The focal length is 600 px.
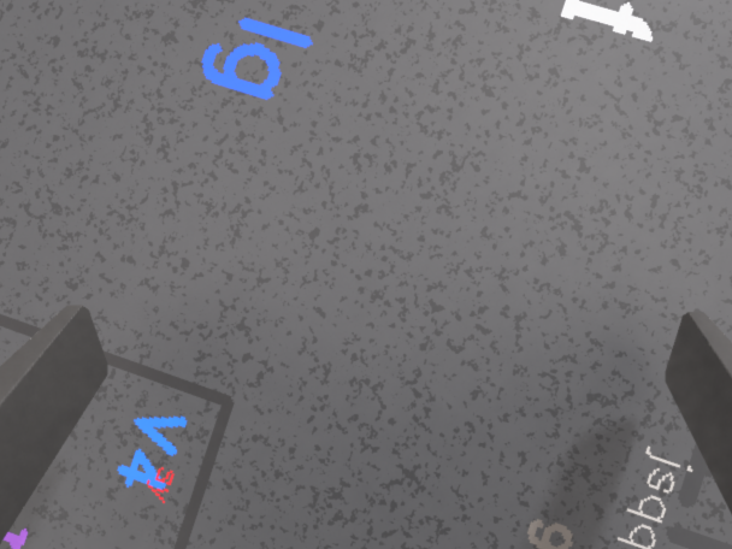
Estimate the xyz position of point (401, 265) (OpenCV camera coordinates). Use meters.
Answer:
(0.007, -0.002, 0.117)

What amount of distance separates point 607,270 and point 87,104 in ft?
0.360

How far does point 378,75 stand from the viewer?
0.389 feet

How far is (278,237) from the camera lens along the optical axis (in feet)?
0.394

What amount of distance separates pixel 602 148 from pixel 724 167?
2.3 cm

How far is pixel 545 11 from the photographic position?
0.376 ft

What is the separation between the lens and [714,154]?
0.109 m

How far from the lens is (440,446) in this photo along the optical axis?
114mm

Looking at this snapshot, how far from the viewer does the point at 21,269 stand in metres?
0.127

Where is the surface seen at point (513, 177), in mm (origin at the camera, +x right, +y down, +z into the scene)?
(29, -19, 114)

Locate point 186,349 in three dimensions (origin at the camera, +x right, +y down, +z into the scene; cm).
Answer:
(-3.6, 1.5, 12.2)

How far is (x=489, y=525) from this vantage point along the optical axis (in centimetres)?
11.3

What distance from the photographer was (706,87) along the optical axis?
110mm

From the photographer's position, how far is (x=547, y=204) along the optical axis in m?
0.113
